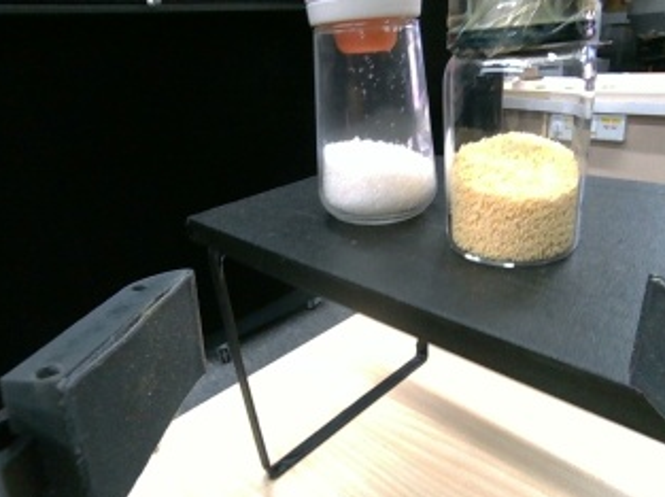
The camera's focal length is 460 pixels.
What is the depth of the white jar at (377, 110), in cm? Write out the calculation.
Actual span ≈ 5.8 cm
Edge pixels: (315, 114), (427, 107)
Apparent span = √((427 - 315)² + (114 - 107)²) = 112 px
Distance = focal length · actual span / apparent span = 460 · 5.8 / 112 = 23.8 cm
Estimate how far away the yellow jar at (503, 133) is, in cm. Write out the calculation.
Actual span ≈ 5.7 cm
Edge pixels: (445, 133), (589, 133)
Apparent span = 589 - 445 = 144 px
Distance = focal length · actual span / apparent span = 460 · 5.7 / 144 = 18.2 cm
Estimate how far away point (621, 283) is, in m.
0.176
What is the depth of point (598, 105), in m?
1.470
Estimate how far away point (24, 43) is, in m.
0.891
